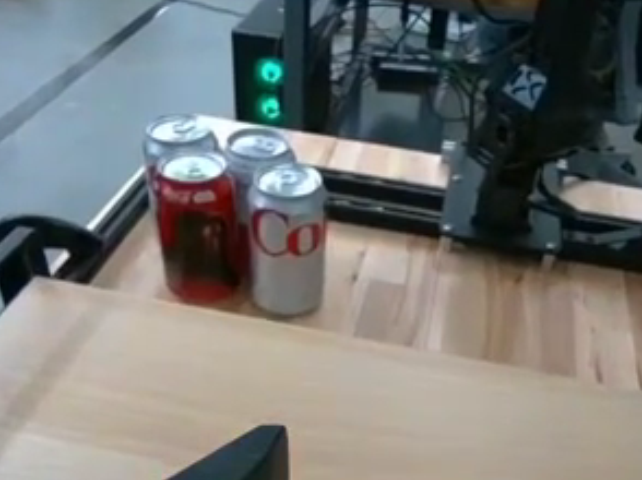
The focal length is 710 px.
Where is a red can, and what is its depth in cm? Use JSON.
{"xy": [195, 186], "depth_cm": 56.3}
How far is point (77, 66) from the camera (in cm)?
296.3
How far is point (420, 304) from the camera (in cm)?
66.9
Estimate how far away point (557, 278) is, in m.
0.723
